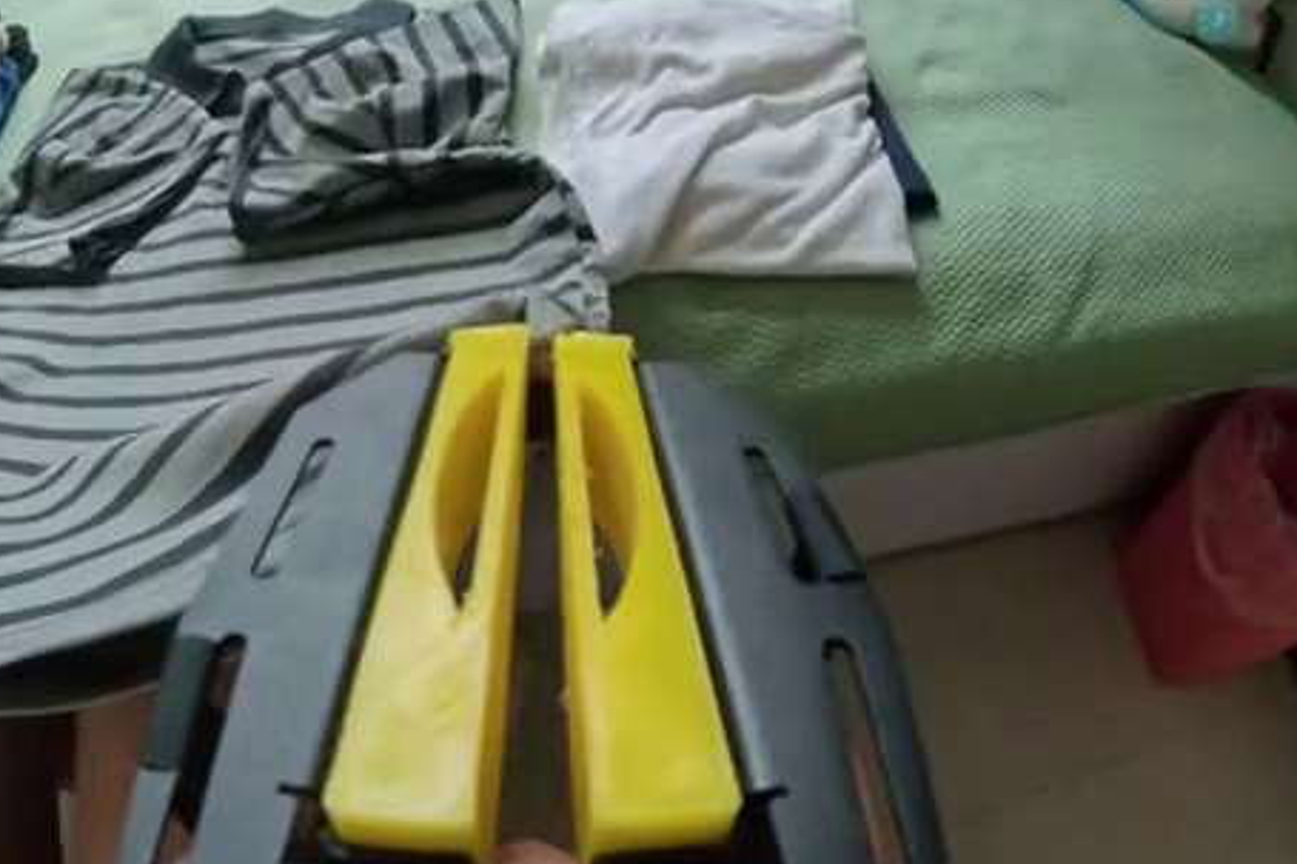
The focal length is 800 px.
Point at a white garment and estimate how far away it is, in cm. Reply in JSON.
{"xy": [694, 129], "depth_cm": 55.0}
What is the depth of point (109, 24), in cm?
85.5
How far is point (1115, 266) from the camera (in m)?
0.516
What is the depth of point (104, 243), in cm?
57.0
